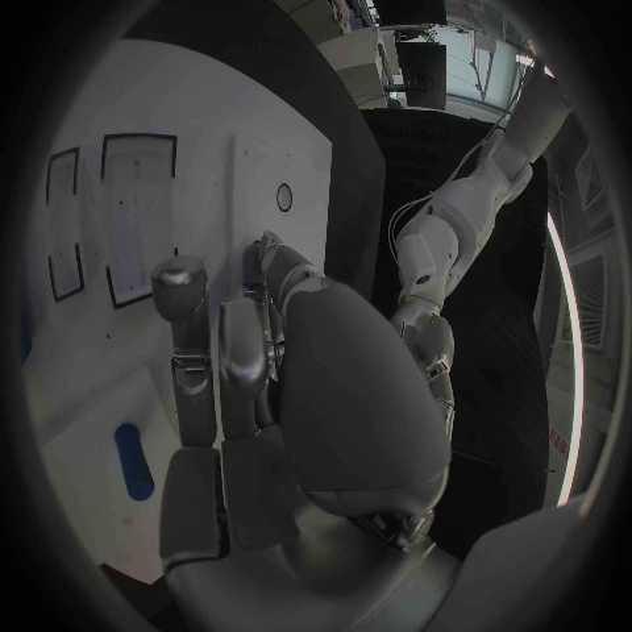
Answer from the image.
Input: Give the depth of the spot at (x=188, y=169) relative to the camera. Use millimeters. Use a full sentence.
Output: In camera coordinates, the spot at (x=188, y=169) has a depth of 82 mm.
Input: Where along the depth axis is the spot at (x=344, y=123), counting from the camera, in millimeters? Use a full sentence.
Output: The camera is separated from the spot at (x=344, y=123) by 223 mm.
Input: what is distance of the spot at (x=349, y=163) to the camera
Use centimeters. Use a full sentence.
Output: The camera is separated from the spot at (x=349, y=163) by 26.7 cm.
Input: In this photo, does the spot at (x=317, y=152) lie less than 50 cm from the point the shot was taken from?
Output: Yes
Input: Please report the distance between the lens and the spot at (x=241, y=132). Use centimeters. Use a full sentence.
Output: Looking through the camera, the spot at (x=241, y=132) is about 10.2 cm away.
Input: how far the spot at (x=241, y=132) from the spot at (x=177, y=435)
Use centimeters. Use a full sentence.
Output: A straight line from the spot at (x=241, y=132) to the spot at (x=177, y=435) would be 19.5 cm long.
